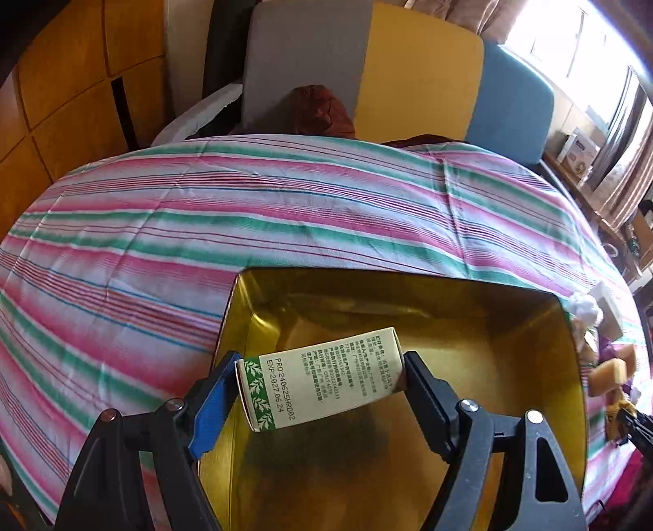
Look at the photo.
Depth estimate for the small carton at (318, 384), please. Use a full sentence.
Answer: From the viewpoint of this photo, the small carton at (318, 384) is 9.8cm away.
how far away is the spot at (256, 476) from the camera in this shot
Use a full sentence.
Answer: The spot at (256, 476) appears at a camera distance of 12.4cm.
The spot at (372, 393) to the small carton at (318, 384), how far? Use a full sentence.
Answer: The spot at (372, 393) and the small carton at (318, 384) are 2.3cm apart.
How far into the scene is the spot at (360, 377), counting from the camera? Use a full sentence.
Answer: The distance between the lens and the spot at (360, 377) is 10.1cm.
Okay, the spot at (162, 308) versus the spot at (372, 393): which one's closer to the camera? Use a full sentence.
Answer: The nearer to the camera, of the spot at (162, 308) and the spot at (372, 393), is the spot at (372, 393).
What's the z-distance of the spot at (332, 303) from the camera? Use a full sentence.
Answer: The photo places the spot at (332, 303) at a depth of 17.9cm.
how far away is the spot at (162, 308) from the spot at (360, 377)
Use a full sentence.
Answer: The estimated distance from the spot at (162, 308) to the spot at (360, 377) is 17.0cm.
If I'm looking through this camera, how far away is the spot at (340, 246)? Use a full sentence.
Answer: The camera sees the spot at (340, 246) at a depth of 22.4cm.
